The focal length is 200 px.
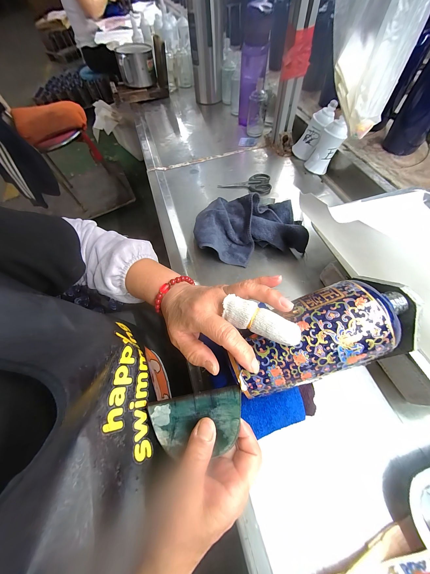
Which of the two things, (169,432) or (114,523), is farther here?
(169,432)

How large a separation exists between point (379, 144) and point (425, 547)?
73.2cm

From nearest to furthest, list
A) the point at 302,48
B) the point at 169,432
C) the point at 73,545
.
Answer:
1. the point at 73,545
2. the point at 169,432
3. the point at 302,48

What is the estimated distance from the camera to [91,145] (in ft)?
4.13

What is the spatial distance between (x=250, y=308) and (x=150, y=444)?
6.70 inches

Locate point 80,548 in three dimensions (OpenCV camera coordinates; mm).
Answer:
(-85, 164, 123)

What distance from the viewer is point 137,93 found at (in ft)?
2.51

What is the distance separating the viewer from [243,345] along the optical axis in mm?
179

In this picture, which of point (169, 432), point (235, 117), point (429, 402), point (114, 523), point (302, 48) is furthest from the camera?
point (235, 117)

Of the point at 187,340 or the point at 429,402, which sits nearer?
the point at 187,340

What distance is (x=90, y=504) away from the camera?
0.441ft

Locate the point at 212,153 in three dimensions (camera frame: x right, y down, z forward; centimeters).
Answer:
(-0.7, -40.7, 59.7)

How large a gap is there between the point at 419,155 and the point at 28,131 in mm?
1756

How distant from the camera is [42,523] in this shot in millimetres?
121

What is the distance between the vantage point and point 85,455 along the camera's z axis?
14.8 centimetres

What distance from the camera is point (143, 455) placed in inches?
7.36

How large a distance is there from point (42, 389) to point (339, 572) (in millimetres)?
331

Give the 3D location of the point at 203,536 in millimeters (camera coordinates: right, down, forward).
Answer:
(-9, 190, 150)

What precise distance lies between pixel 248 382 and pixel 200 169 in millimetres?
566

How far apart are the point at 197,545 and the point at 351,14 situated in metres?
0.59

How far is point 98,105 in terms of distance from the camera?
171.2 centimetres

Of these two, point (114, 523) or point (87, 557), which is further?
point (114, 523)

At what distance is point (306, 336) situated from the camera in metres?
0.18
